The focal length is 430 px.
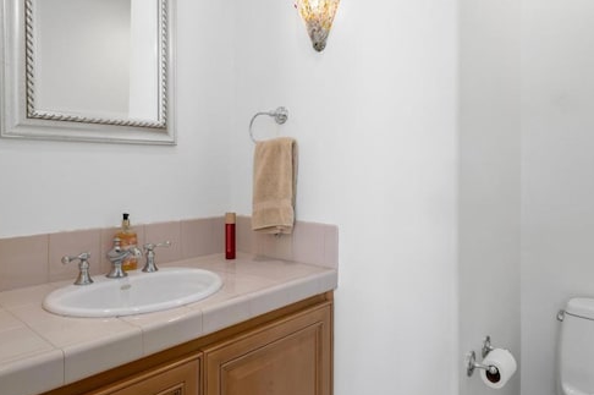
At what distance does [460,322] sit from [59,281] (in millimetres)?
1227

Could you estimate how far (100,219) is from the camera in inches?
56.0

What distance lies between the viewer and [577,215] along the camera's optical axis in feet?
5.51

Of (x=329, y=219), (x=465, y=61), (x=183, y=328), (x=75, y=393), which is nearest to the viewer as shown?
(x=75, y=393)

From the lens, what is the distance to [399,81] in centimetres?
135

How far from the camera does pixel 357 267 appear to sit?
4.84 feet

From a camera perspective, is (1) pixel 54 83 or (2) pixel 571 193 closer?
(1) pixel 54 83

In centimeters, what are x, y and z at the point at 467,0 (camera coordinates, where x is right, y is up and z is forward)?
(52, 60, 129)

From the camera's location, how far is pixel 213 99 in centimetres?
179

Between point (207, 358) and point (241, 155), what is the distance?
3.08ft

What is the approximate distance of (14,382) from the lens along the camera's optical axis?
76 cm

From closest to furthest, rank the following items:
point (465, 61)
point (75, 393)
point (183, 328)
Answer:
point (75, 393)
point (183, 328)
point (465, 61)

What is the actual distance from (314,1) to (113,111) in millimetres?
790

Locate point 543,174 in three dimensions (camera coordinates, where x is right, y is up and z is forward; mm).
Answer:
(991, 96, 1742)

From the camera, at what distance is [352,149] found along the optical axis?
1.47 meters

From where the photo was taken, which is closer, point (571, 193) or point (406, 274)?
point (406, 274)

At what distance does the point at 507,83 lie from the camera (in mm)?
1646

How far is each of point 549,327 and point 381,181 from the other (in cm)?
100

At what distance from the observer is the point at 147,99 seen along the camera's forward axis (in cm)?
155

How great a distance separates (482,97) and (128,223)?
126 cm

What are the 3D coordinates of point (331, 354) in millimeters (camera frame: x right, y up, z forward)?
(121, -548, 1525)

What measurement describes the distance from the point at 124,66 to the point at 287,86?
1.97 feet
